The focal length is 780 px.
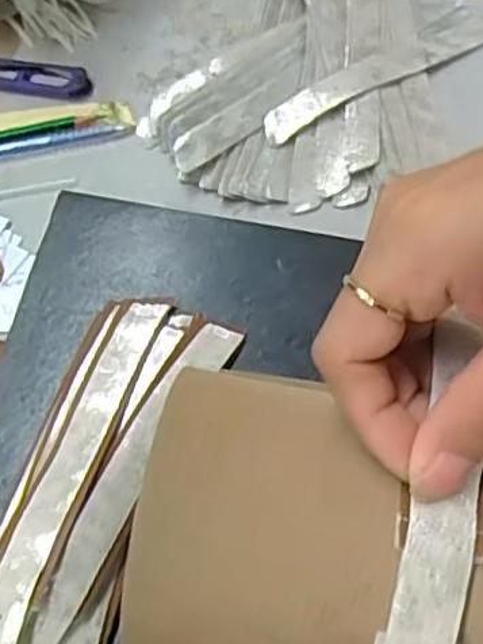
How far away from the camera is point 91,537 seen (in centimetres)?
32.0

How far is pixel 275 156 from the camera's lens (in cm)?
43.0

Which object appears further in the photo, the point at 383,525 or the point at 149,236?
the point at 149,236

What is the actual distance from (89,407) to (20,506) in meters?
0.052

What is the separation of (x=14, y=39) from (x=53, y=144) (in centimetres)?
8.1

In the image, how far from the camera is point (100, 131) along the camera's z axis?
0.440 metres

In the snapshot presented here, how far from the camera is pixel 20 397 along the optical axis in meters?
0.367

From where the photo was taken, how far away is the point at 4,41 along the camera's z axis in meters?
0.470

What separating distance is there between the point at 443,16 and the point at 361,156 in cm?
11.1

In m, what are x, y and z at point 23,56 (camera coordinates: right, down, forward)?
(-0.130, -0.158, 0.467)

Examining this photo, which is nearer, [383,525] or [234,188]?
[383,525]

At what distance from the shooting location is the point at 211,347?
0.367m

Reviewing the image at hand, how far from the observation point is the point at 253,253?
393 mm

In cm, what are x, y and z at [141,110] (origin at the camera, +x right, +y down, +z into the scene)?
(-5.7, -12.1, 44.8)

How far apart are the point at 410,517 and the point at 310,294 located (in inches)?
7.24

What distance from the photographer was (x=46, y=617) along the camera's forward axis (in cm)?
30.1

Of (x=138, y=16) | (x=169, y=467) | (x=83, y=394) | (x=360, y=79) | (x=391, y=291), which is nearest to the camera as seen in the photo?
(x=391, y=291)

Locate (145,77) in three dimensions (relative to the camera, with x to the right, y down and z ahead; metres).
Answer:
(-0.056, -0.142, 0.460)

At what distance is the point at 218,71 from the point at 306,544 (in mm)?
303

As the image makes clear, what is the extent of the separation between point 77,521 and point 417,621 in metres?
0.160

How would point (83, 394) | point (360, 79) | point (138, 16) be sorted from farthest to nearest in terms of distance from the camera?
1. point (138, 16)
2. point (360, 79)
3. point (83, 394)

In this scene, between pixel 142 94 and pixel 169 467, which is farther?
pixel 142 94

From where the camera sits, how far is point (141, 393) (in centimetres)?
35.3
